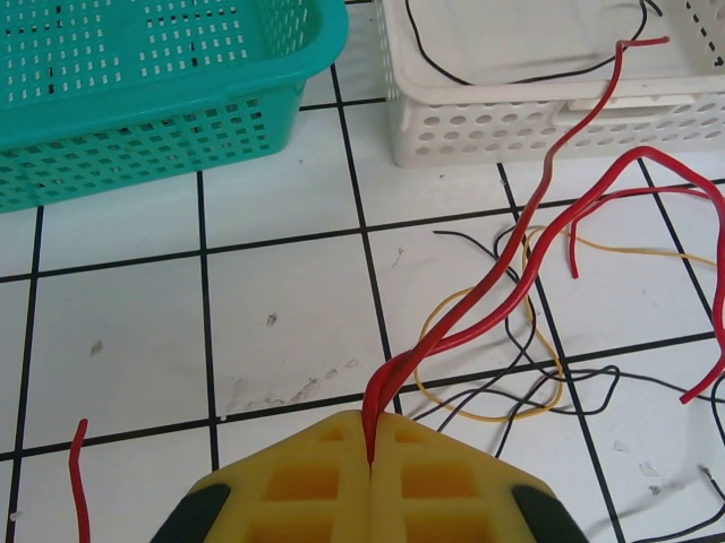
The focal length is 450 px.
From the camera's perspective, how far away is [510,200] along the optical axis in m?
0.294

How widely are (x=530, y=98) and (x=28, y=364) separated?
0.996 ft

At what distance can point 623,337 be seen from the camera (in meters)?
0.264

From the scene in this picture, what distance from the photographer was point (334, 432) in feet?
0.269

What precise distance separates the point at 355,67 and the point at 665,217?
238mm

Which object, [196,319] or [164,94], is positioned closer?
[164,94]

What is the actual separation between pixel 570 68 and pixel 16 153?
1.168 ft

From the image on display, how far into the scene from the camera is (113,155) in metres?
0.235

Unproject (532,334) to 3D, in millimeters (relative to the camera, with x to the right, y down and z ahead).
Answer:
(100, 35, 259)

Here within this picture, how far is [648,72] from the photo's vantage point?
334 mm

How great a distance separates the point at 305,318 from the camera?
261 mm

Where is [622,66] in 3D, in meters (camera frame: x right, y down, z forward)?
(0.198, -0.157, 0.335)

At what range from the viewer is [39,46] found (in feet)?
1.051

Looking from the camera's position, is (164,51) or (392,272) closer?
(392,272)

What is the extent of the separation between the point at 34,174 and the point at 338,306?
176 mm

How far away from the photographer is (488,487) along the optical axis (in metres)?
0.064

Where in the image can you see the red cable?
(499,307)

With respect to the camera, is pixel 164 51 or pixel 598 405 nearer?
pixel 598 405
